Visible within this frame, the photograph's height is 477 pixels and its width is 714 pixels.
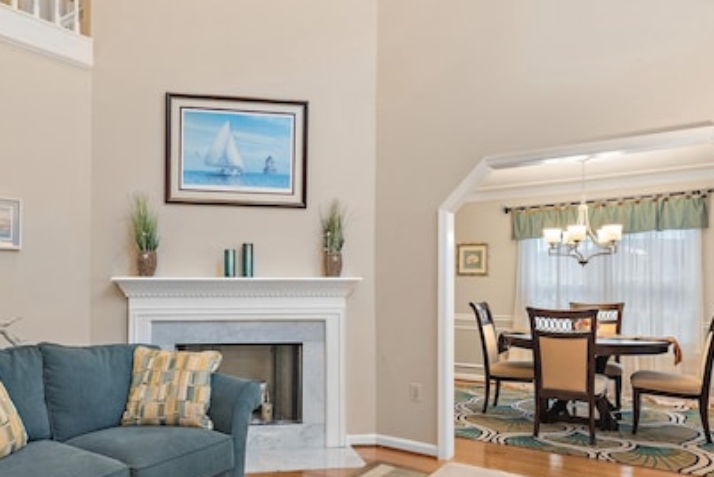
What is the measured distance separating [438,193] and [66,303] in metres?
2.62

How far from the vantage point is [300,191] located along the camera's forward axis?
418 cm

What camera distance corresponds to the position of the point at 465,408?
564cm

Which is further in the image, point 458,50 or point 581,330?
point 581,330

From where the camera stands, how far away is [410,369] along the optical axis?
411 centimetres

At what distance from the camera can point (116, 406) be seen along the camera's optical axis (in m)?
2.70

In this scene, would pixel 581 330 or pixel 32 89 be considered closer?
pixel 32 89

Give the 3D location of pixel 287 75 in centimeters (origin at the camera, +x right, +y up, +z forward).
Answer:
(-52, 116, 423)

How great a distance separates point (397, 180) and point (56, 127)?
7.69 feet

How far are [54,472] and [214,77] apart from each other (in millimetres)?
2935

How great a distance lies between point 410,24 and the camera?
4.33 m

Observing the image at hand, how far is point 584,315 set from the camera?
15.4ft

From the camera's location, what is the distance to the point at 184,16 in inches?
159

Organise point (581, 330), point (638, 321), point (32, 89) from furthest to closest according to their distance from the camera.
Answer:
1. point (638, 321)
2. point (581, 330)
3. point (32, 89)

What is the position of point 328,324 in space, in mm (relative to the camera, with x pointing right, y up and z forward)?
(-215, -633, 4114)

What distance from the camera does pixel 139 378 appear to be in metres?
2.79

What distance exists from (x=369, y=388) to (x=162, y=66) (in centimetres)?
273

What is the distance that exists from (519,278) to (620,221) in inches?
51.0

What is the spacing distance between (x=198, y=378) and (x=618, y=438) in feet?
11.6

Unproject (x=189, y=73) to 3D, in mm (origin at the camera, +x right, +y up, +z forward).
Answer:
(-1178, 1139, 4015)

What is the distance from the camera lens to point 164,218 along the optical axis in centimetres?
387

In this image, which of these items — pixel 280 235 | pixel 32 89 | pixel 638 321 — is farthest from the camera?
pixel 638 321
